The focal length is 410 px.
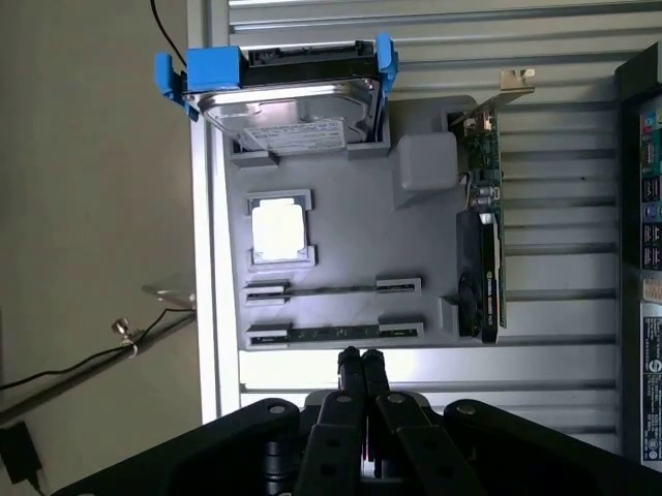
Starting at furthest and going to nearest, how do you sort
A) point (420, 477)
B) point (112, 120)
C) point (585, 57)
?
point (112, 120)
point (585, 57)
point (420, 477)

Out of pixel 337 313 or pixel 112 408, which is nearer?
pixel 337 313

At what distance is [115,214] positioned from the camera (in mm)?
1289

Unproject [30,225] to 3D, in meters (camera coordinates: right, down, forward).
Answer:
(-0.980, -0.088, 1.317)

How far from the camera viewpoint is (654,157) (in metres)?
0.30

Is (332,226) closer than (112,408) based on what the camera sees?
Yes

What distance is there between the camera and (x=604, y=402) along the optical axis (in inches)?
13.51

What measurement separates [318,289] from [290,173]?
102 millimetres

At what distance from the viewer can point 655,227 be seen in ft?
1.00

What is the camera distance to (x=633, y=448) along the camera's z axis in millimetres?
331

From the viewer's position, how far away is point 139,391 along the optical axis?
1.30 meters

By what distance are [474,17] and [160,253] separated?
3.807 feet

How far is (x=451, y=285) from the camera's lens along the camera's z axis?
13.25 inches

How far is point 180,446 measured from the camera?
0.276 feet

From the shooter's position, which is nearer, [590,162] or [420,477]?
[420,477]

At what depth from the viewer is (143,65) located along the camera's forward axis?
127.4 cm

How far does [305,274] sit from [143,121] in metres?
1.17

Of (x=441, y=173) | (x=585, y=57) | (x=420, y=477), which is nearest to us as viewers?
(x=420, y=477)

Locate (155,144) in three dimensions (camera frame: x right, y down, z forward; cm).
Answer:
(-55.0, -34.2, 127.5)

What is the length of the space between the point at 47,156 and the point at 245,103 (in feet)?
4.68

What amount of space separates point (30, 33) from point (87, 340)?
1.01 meters

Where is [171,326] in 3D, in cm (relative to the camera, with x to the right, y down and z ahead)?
(-26.6, 12.3, 67.8)

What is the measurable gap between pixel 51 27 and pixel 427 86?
1.49 meters
